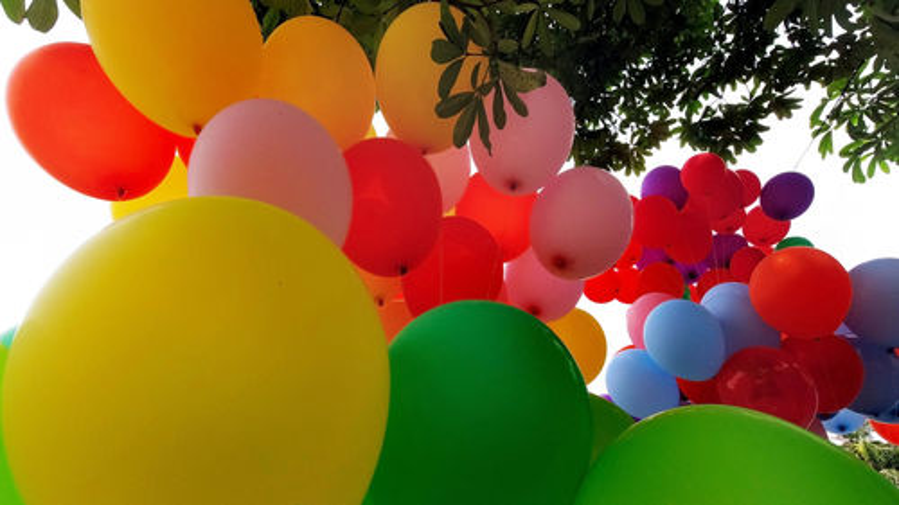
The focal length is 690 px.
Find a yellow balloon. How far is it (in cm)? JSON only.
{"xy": [320, 76], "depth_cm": 129.1}
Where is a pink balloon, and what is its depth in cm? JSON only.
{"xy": [274, 164], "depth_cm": 109.0}
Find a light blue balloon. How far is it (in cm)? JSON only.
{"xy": [685, 340], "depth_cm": 190.6}
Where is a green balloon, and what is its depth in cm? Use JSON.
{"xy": [482, 412], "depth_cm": 89.6}
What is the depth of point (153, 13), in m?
1.11
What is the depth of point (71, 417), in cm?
69.2
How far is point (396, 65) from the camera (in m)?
1.35
